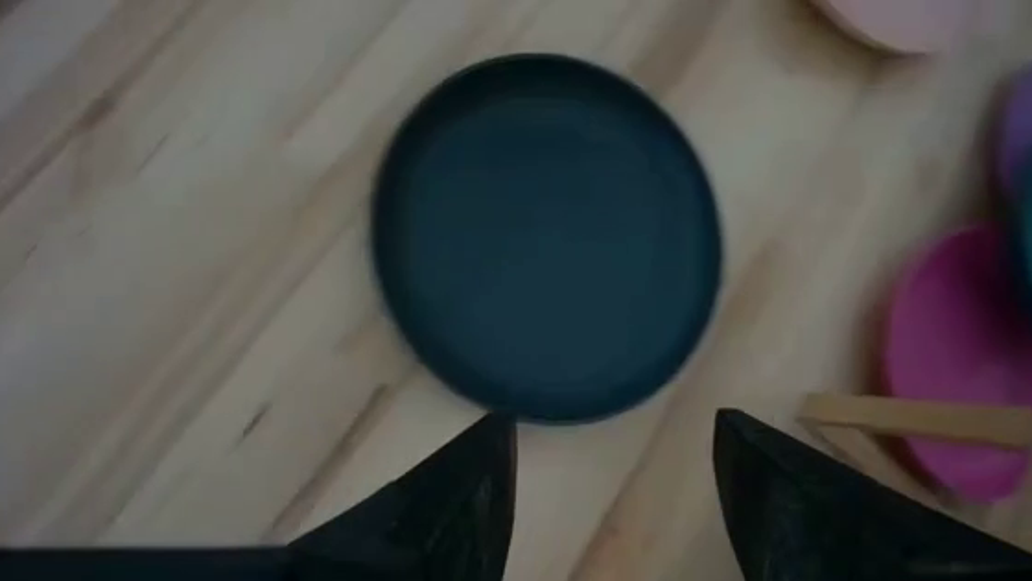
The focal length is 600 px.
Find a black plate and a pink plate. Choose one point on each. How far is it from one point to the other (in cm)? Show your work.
Black plate: pixel (544, 218), depth ≈ 33.5 cm
Pink plate: pixel (970, 356), depth ≈ 44.5 cm
Gap in the image plane ≈ 32.5 cm
Depth gap = 44.5 - 33.5 = 11.0 cm
Distance = sqrt(gap in the image plane^2 + depth gap^2) = sqrt(32.5^2 + 11.0^2) = 34.3 cm
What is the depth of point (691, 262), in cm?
35.6
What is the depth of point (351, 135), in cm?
30.5
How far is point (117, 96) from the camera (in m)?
0.27
